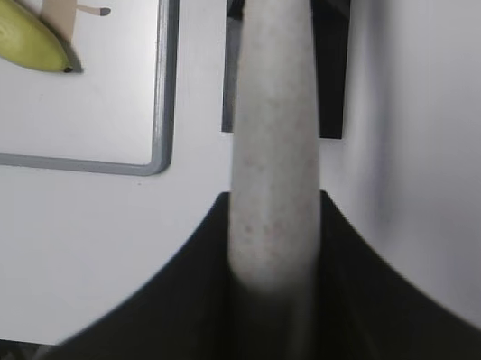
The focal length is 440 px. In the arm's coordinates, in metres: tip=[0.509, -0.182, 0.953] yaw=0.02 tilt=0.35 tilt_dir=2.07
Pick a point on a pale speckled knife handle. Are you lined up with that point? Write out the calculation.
Pale speckled knife handle: pixel (273, 228)
Spot straight below the gripper: (274, 225)
Gap right in the image ≈ 0.006 m
Gap up in the image ≈ 0.013 m
Image right, in the arm's axes = (cos(yaw), sin(yaw)) = (cos(0.02), sin(0.02)) = (1.000, 0.020)
Image up, in the arm's axes = (-sin(yaw), cos(yaw)) = (-0.020, 1.000)
Move = gap right * image right + gap up * image up = 0.006 * (1.000, 0.020) + 0.013 * (-0.020, 1.000) = (0.006, 0.013) m
Target = tip + move = (0.509, -0.182) + (0.006, 0.013) = (0.515, -0.169) m
Length of the move = sqrt(0.006^2 + 0.013^2) = 0.014 m
Lined up (within 0.02 m)? 0.014 < 0.02, so yes
